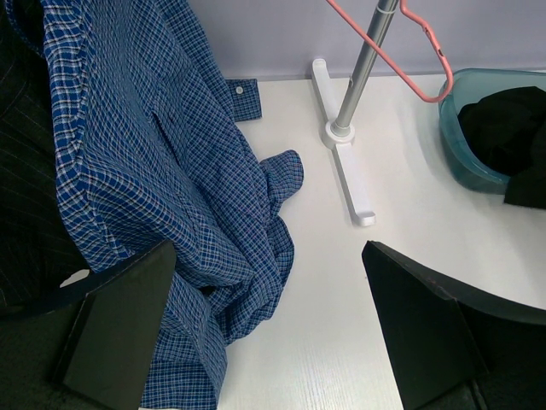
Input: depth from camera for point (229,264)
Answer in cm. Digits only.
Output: 32.4
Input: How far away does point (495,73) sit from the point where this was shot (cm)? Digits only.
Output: 62.2
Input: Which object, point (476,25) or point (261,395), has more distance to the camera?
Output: point (476,25)
